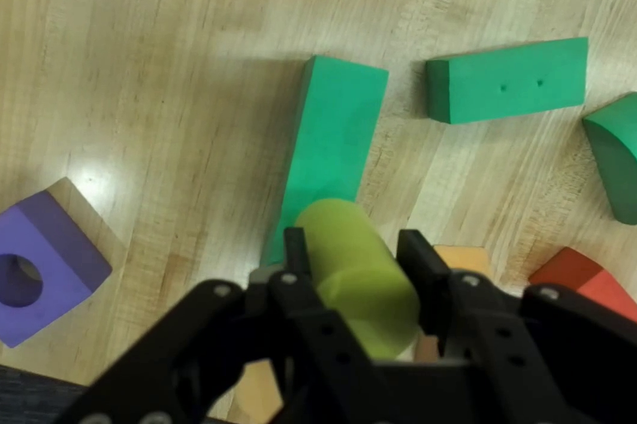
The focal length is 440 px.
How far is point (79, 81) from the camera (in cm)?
29.0
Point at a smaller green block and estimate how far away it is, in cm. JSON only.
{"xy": [621, 126], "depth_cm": 26.4}
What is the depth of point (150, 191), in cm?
31.0
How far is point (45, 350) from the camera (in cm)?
34.5
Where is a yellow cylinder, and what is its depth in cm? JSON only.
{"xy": [362, 285], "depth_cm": 14.3}
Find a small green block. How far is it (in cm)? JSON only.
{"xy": [520, 80], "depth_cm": 24.6}
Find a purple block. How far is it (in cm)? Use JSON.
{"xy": [32, 233], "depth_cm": 27.7}
